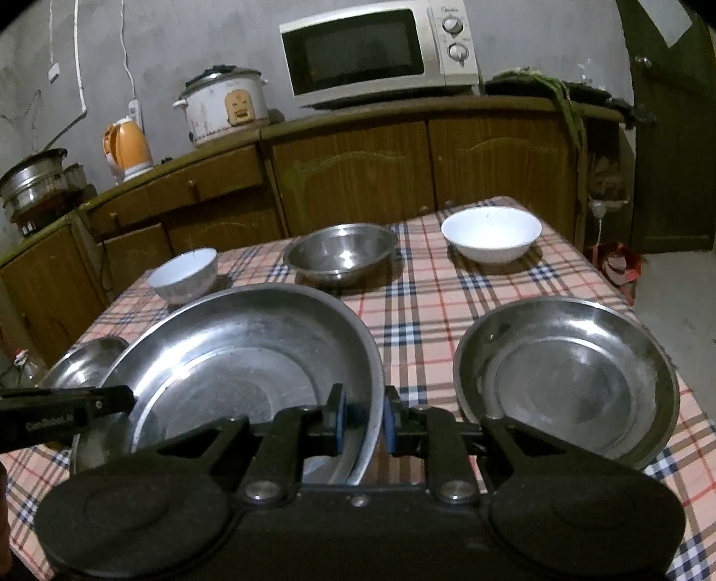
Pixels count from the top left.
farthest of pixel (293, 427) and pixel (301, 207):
Pixel (301, 207)
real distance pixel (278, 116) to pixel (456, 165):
30.1 inches
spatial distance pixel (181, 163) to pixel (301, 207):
14.3 inches
